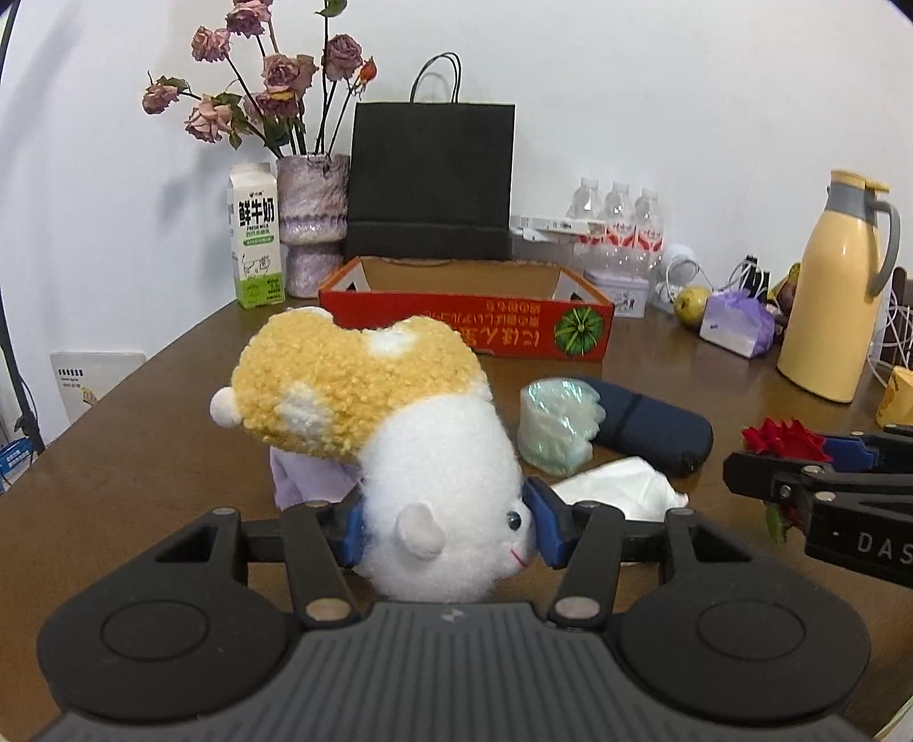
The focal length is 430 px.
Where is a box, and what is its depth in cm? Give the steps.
Location: (512, 310)
Opposite edges: (319, 299), (612, 314)
Span in the image = √((612 - 319)² + (314 - 299)²) = 293 px
Physical span ≈ 32.0 cm
Distance from the camera = focal length · physical span / span in the image = 430 · 32.0 / 293 = 47.0 cm
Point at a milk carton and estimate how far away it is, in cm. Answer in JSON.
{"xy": [251, 184], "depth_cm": 54.8}
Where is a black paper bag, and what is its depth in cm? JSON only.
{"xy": [429, 178], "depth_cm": 59.8}
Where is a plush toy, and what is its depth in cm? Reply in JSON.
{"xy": [398, 400], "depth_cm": 13.6}
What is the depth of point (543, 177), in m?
0.697
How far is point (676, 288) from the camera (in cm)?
72.2
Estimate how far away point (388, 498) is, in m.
0.115
